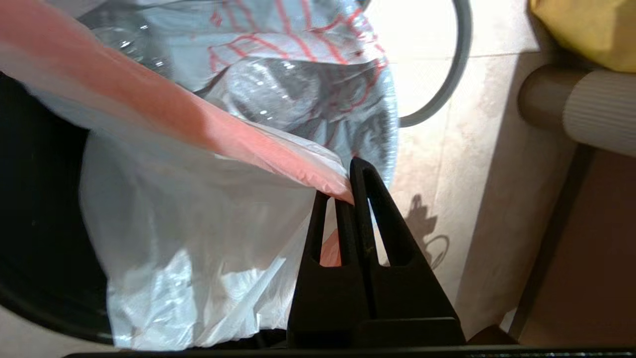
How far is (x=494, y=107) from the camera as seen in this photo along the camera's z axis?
685mm

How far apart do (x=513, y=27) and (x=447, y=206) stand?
37.6 cm

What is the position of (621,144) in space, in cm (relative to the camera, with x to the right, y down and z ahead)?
(53.4, -6.2, 57.2)

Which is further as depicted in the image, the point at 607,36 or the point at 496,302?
the point at 496,302

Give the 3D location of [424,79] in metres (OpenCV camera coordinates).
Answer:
(0.191, -0.180, 0.584)

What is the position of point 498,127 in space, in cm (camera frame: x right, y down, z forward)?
(39.7, -11.7, 71.4)

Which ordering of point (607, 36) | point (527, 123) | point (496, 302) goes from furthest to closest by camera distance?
point (496, 302)
point (527, 123)
point (607, 36)

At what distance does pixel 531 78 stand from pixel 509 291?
686 millimetres

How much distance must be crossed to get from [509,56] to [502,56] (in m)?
0.020

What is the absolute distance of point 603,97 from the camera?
1.949ft

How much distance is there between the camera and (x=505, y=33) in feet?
2.047

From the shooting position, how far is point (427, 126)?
62.0cm

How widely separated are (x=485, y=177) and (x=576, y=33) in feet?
1.037

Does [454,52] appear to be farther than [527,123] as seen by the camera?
No

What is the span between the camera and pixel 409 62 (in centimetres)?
56.2

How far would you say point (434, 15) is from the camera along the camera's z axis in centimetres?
55.3

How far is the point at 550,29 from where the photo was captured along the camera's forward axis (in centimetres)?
62.7

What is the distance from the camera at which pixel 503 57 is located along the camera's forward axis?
64.5 centimetres

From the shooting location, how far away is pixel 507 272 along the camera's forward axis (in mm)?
986

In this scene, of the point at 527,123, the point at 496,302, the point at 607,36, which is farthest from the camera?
the point at 496,302

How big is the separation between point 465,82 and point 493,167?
0.239 metres

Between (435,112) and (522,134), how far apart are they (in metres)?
0.298
